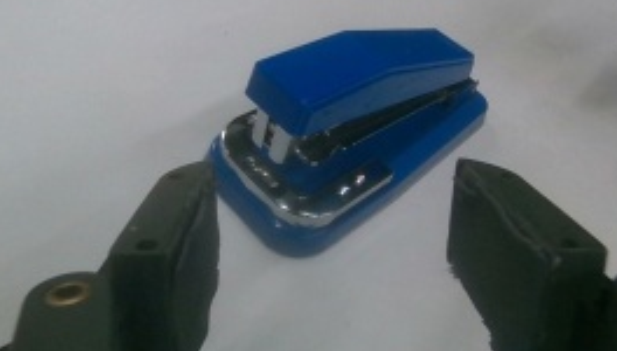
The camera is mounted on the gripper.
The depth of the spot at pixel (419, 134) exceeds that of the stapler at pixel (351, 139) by 3 cm.
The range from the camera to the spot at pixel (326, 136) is 18 cm.
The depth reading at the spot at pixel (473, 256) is 9 cm.
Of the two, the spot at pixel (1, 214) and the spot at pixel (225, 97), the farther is the spot at pixel (225, 97).
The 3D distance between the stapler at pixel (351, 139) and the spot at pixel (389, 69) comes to 3 cm.
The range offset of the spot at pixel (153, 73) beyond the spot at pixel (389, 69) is 5 cm.
